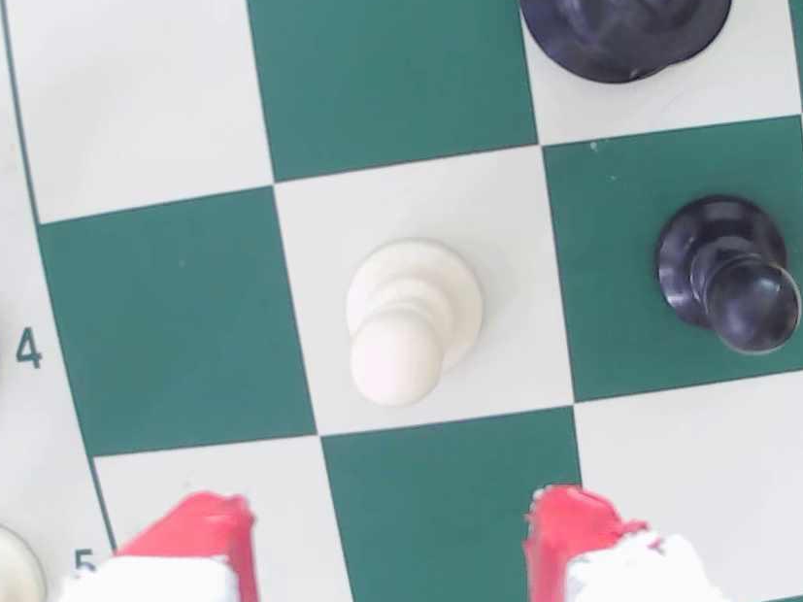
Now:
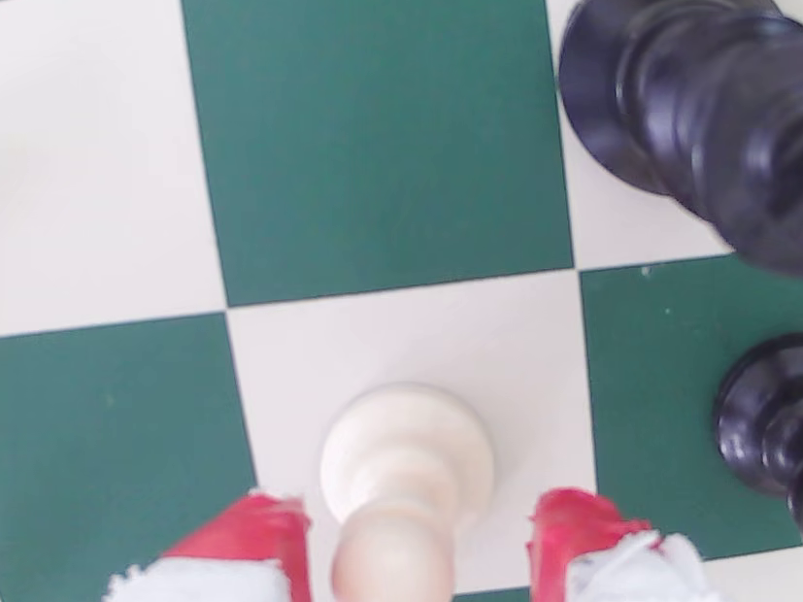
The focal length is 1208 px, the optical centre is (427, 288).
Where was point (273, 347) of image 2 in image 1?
[310, 211]
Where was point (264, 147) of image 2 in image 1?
[302, 58]
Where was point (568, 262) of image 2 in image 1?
[533, 139]
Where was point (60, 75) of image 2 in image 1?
[147, 9]
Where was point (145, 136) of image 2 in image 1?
[212, 53]
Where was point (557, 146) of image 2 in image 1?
[521, 50]
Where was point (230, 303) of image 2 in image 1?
[276, 179]
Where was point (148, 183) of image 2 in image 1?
[214, 88]
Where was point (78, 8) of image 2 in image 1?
out of view
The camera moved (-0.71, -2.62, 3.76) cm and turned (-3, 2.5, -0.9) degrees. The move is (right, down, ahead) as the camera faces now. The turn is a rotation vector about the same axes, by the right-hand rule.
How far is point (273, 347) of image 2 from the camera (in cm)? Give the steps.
In image 1: (310, 211)
Lens distortion: small
Corrected for the turn = (310, 211) rotated by (3, -2.5, 0.9) degrees = (258, 144)
Disparity in y = 144 - 347 = -203 px
Pixels from centre = 144 - 288 = -144 px
Depth = (focal length * move down - pixels from centre * move ahead) / disparity = (1208 * (-2.62) - (-144) * 3.76) / (-203) = (-3164.96 - (-541.44)) / (-203) = -2623.52 / (-203) = 12.9 cm
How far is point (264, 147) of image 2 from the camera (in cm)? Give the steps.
In image 1: (302, 58)
Lens distortion: small
Corrected for the turn = (302, 58) rotated by (3, -2.5, 0.9) degrees = (251, -12)
Disparity in y = -12 - 147 = -159 px
Pixels from centre = -12 - 288 = -300 px
Depth = (focal length * move down - pixels from centre * move ahead) / disparity = (1208 * (-2.62) - (-300) * 3.76) / (-159) = (-3164.96 - (-1128)) / (-159) = -2036.96 / (-159) = 12.8 cm
